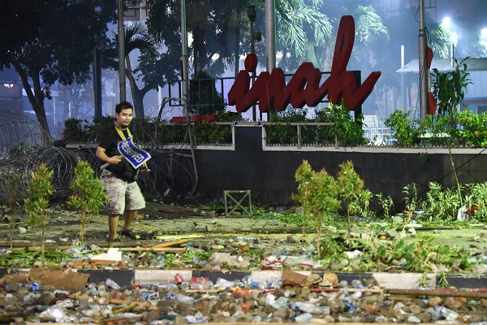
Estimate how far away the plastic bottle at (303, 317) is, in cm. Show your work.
Endpoints: (295, 320), (312, 316)
Real size ≈ 17.3 cm
Size in the image = √((312 - 295)² + (320 - 316)²) = 17 px
Focal length ≈ 1110 px
Distance = focal length · real size / size in the image = 1110 · 17.3 / 17 = 1129.6 cm
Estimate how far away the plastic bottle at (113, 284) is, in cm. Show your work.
Endpoints: (105, 279), (119, 289)
Real size ≈ 20.2 cm
Size in the image = √((119 - 105)² + (289 - 279)²) = 17 px
Distance = focal length · real size / size in the image = 1110 · 20.2 / 17 = 1318.9 cm
